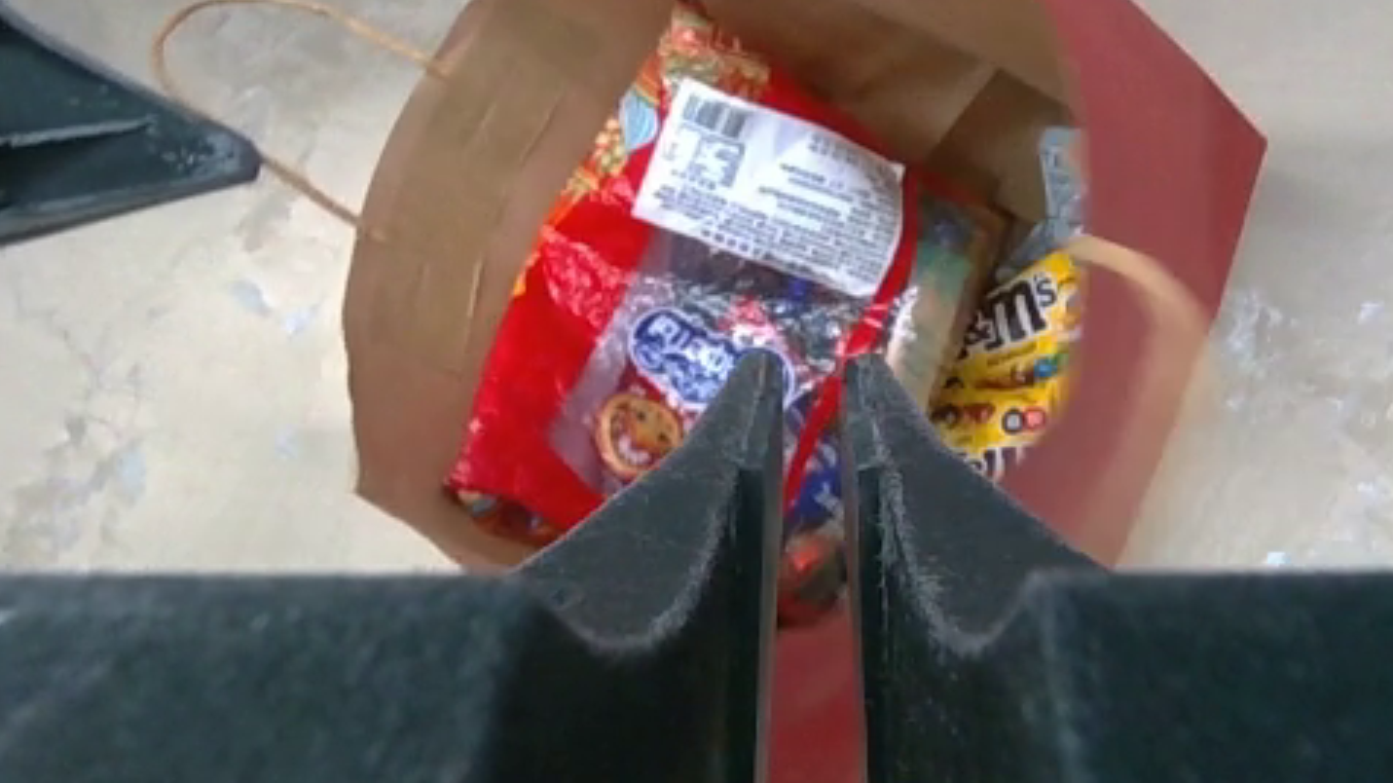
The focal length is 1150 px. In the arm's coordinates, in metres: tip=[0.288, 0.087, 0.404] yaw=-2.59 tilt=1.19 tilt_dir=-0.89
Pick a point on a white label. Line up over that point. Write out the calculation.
White label: pixel (751, 179)
Going straight down, the gripper lands at: (1084, 516)
Gap right in the image ≈ -0.102 m
Gap up in the image ≈ 0.118 m
Image right, in the arm's axes = (cos(yaw), sin(yaw)) = (cos(-2.59), sin(-2.59)) = (-0.852, -0.524)
Image up, in the arm's axes = (-sin(yaw), cos(yaw)) = (0.524, -0.852)
Move = gap right × image right + gap up × image up = -0.102 × (-0.852, -0.524) + 0.118 × (0.524, -0.852) = (0.149, -0.047) m
Goal = tip + move = (0.288, 0.087) + (0.149, -0.047) = (0.437, 0.040) m
Length of the move = √(0.149² + (-0.047)²) = 0.156 m
Already lined up (within 0.02 m)? 0.156 ≥ 0.02, so no
